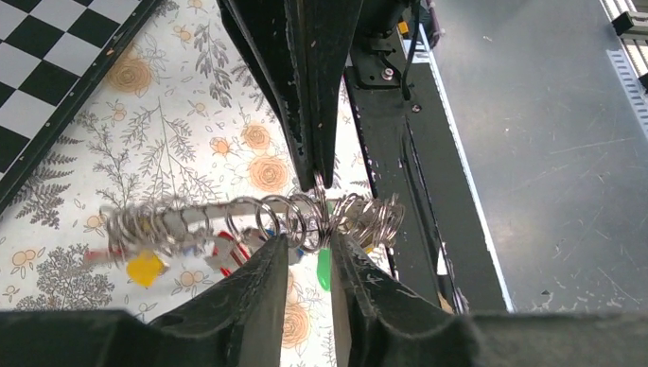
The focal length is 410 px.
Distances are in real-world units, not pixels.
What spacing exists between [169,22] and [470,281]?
0.43 meters

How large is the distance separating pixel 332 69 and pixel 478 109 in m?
0.46

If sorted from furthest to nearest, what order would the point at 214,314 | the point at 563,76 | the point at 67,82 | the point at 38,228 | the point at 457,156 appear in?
the point at 563,76 > the point at 457,156 > the point at 67,82 > the point at 38,228 > the point at 214,314

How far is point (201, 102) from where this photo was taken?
41.7 cm

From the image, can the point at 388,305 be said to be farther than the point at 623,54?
No

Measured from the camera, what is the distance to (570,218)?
51.1 centimetres

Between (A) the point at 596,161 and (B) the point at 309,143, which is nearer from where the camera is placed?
(B) the point at 309,143

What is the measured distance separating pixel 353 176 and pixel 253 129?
0.385 feet

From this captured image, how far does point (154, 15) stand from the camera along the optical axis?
43.7 centimetres

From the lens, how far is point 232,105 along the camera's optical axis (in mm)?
427

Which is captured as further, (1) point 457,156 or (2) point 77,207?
(1) point 457,156

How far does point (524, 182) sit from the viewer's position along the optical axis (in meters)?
0.51

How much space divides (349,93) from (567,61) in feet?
1.23

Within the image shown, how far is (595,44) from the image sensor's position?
0.66m

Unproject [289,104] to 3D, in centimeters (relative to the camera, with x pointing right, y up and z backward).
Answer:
(-1.1, 2.4, -12.6)

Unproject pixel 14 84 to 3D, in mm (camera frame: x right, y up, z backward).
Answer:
(-270, 86, -346)

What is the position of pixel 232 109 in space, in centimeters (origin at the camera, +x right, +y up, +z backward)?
(-9.6, 7.8, -42.5)

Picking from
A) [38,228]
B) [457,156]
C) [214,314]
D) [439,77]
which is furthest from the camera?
[439,77]

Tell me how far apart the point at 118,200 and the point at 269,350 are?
306mm

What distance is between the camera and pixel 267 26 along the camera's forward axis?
112 millimetres

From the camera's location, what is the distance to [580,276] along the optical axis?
0.48 meters

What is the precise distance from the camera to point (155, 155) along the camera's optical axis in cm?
38.3

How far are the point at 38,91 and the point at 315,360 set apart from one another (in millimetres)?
343
